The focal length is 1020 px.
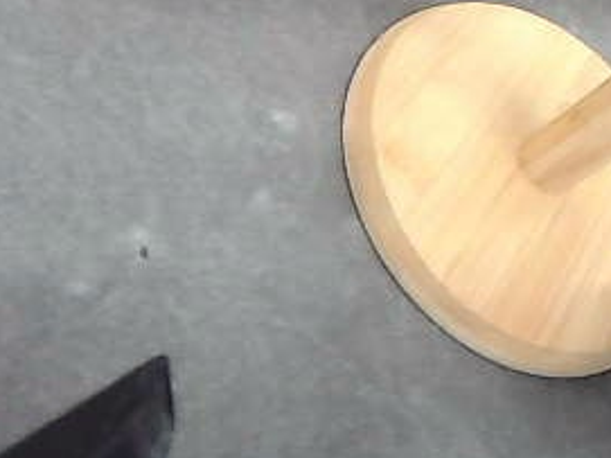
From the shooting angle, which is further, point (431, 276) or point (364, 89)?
point (364, 89)

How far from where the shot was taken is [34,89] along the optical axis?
1.053ft

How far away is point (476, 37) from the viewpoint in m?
0.391

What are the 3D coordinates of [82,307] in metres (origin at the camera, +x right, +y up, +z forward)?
(-0.060, -0.021, 0.300)

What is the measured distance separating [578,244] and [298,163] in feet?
0.351

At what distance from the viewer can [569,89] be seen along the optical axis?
400mm

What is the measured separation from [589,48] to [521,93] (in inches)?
2.07

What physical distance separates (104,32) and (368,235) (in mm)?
107

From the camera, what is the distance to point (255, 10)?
0.367m

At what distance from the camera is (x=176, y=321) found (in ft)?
1.015

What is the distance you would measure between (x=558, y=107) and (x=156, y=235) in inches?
6.60

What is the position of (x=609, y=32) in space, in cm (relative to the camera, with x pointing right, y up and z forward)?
(13.8, 8.9, 44.9)

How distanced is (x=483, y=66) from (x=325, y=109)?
6.8 cm

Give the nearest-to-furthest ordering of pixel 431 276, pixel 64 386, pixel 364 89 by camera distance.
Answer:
pixel 64 386 < pixel 431 276 < pixel 364 89

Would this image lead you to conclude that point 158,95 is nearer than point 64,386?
No

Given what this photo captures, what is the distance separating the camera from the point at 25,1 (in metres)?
0.332

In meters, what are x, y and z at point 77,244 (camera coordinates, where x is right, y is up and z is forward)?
(-0.063, -0.004, 0.307)

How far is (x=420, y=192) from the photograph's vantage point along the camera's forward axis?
0.348 m

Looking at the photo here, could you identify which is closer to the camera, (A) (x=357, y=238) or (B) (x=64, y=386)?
(B) (x=64, y=386)

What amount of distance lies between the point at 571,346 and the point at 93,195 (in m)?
0.163

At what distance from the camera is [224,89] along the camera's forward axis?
348mm

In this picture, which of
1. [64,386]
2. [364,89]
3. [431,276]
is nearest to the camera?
[64,386]

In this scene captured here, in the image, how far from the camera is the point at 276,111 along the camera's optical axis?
35.3cm
